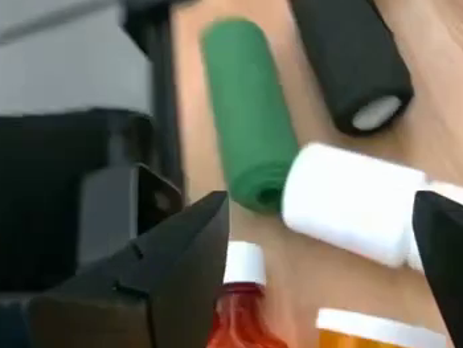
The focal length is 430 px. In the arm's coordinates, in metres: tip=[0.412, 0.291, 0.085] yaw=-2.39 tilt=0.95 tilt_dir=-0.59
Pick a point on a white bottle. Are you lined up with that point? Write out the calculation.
White bottle: at (353, 203)
Where the gripper would land if it went straight down: (364, 281)
Gap right in the picture: about 0.002 m
Gap up in the picture: about 0.021 m
Picture right, in the arm's axes = (cos(yaw), sin(yaw)) = (cos(-2.39), sin(-2.39)) = (-0.731, -0.683)
Picture up, in the arm's axes = (-sin(yaw), cos(yaw)) = (0.683, -0.731)
Move = gap right * picture right + gap up * picture up = 0.002 * (-0.731, -0.683) + 0.021 * (0.683, -0.731) = (0.013, -0.017) m
Target = tip + move = (0.412, 0.291) + (0.013, -0.017) = (0.425, 0.274) m
Distance to move = sqrt(0.013^2 + (-0.017)^2) = 0.021 m
Lined up (within 0.02 m)? 0.021 >= 0.02, so no
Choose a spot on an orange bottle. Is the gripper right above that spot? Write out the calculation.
Orange bottle: at (373, 342)
Where the gripper would land if it went straight down: (364, 281)
Gap right in the picture: about 0.004 m
Gap up in the picture: about -0.026 m
Picture right, in the arm's axes = (cos(yaw), sin(yaw)) = (cos(-2.39), sin(-2.39)) = (-0.731, -0.683)
Picture up, in the arm's axes = (-sin(yaw), cos(yaw)) = (0.683, -0.731)
Move = gap right * picture right + gap up * picture up = 0.004 * (-0.731, -0.683) + (-0.026) * (0.683, -0.731) = (-0.021, 0.016) m
Target = tip + move = (0.412, 0.291) + (-0.021, 0.016) = (0.391, 0.307) m
Distance to move = sqrt((-0.021)^2 + 0.016^2) = 0.026 m
Lined up (within 0.02 m)? 0.026 >= 0.02, so no
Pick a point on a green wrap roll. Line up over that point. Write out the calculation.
Green wrap roll: at (248, 110)
Where the gripper would land if it went straight down: (364, 281)
Gap right in the picture: about -0.042 m
Gap up in the picture: about 0.071 m
Picture right, in the arm's axes = (cos(yaw), sin(yaw)) = (cos(-2.39), sin(-2.39)) = (-0.731, -0.683)
Picture up, in the arm's axes = (-sin(yaw), cos(yaw)) = (0.683, -0.731)
Move = gap right * picture right + gap up * picture up = -0.042 * (-0.731, -0.683) + 0.071 * (0.683, -0.731) = (0.079, -0.023) m
Target = tip + move = (0.412, 0.291) + (0.079, -0.023) = (0.491, 0.268) m
Distance to move = sqrt(0.079^2 + (-0.023)^2) = 0.082 m
Lined up already (within 0.02 m)? 0.082 >= 0.02, so no
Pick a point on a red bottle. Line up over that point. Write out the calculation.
Red bottle: at (241, 318)
Where the gripper would land if it went straight down: (364, 281)
Gap right in the picture: about -0.045 m
Gap up in the picture: about -0.016 m
Picture right, in the arm's axes = (cos(yaw), sin(yaw)) = (cos(-2.39), sin(-2.39)) = (-0.731, -0.683)
Picture up, in the arm's axes = (-sin(yaw), cos(yaw)) = (0.683, -0.731)
Move = gap right * picture right + gap up * picture up = -0.045 * (-0.731, -0.683) + (-0.016) * (0.683, -0.731) = (0.022, 0.042) m
Target = tip + move = (0.412, 0.291) + (0.022, 0.042) = (0.434, 0.333) m
Distance to move = sqrt(0.022^2 + 0.042^2) = 0.047 m
Lined up already (within 0.02 m)? 0.047 >= 0.02, so no
